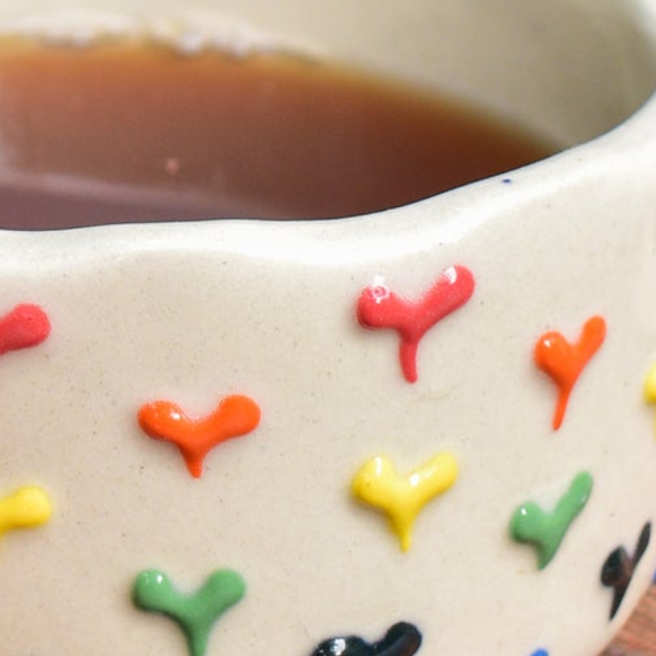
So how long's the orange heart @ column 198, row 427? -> 10 millimeters.
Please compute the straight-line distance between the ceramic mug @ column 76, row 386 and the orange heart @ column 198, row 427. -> 11 millimeters.
